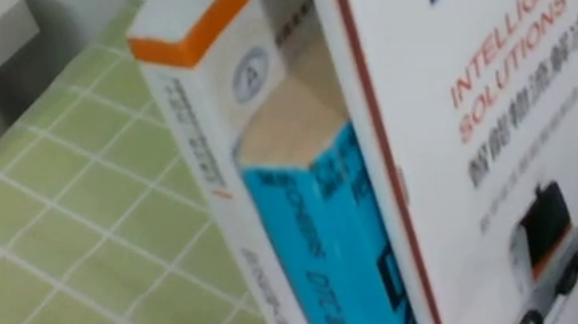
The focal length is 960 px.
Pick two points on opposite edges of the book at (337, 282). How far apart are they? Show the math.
True size ~ 2.7 cm
Opposite edges: (298, 295), (395, 263)
Size in the image = sqrt((395 - 298)**2 + (295 - 263)**2) = 102 px
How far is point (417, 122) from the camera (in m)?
0.219
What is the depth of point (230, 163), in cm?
22.8
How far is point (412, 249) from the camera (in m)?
0.239
